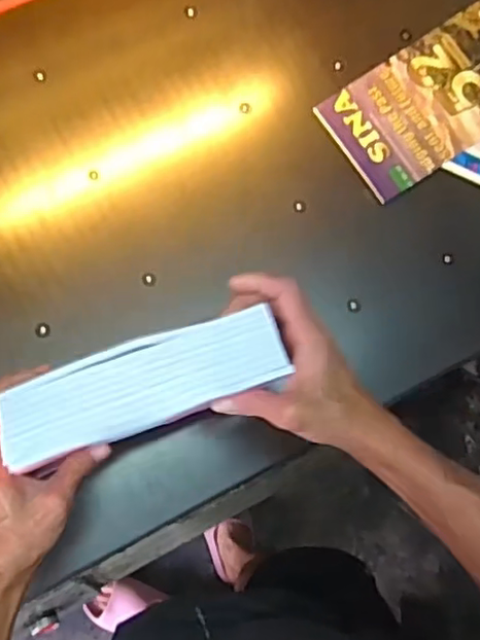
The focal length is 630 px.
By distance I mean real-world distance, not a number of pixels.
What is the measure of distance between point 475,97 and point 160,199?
361 mm

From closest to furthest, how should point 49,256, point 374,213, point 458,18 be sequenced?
point 49,256 < point 374,213 < point 458,18

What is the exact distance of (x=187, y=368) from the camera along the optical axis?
0.468 metres

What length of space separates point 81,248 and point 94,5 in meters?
0.265

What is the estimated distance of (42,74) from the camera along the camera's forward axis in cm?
66.2

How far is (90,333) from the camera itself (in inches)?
23.71

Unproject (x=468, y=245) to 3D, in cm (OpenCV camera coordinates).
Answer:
(23.6, -7.5, 68.4)

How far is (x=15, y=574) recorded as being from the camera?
43.0 centimetres

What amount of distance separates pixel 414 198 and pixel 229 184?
0.196 metres

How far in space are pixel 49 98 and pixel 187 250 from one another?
21.4cm

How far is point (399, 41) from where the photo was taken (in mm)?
725

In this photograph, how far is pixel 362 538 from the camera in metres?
1.480

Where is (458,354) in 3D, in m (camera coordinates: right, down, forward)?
(0.227, 0.038, 0.672)

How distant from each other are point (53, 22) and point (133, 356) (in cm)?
41.2

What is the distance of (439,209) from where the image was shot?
27.21 inches

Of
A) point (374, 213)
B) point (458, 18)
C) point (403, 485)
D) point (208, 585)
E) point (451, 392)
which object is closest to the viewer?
point (403, 485)

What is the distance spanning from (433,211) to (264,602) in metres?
0.434

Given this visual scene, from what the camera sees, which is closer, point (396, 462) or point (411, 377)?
point (396, 462)

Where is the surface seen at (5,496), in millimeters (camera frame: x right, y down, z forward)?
(-171, 128, 434)

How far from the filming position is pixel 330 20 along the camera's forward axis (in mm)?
726

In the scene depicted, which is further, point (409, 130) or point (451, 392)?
point (451, 392)

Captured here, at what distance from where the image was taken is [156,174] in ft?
2.154

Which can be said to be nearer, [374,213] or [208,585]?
[374,213]
